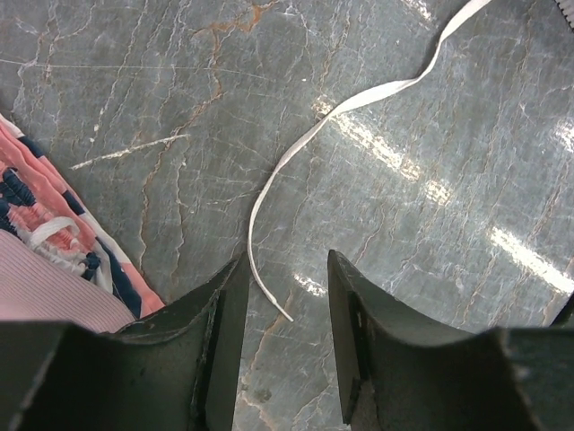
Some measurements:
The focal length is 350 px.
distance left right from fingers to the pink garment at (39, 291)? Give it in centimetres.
left 11.8
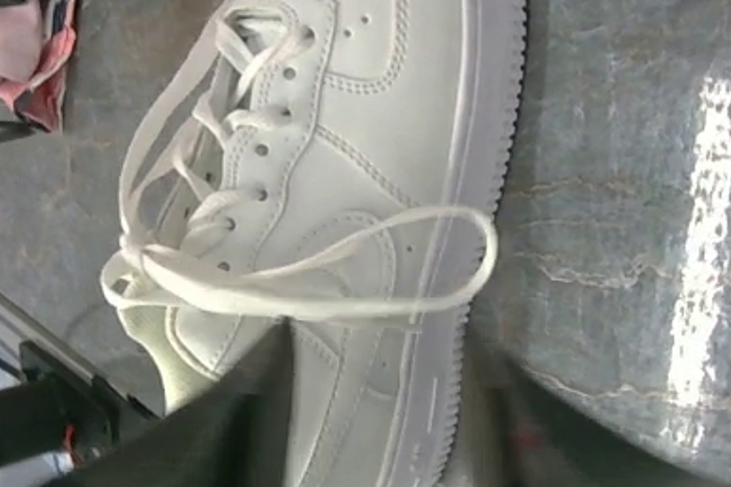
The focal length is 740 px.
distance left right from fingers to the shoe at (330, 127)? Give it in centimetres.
left 1.6
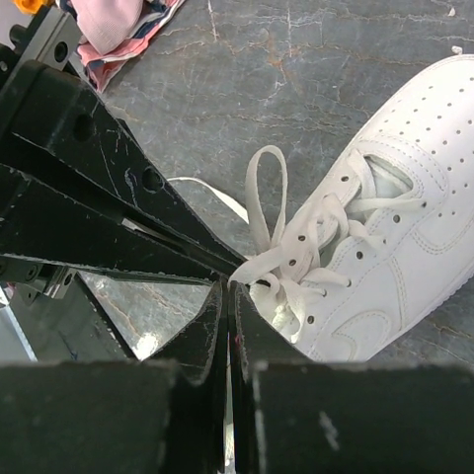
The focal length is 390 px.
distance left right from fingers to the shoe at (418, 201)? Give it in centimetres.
right 9.0
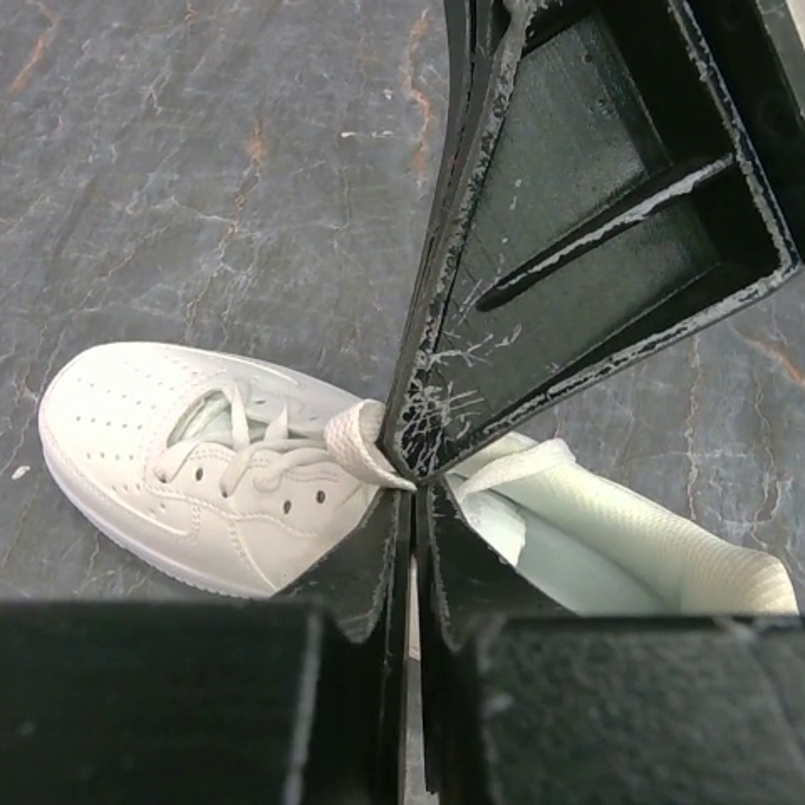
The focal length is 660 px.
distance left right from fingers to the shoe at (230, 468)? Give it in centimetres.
left 6.0
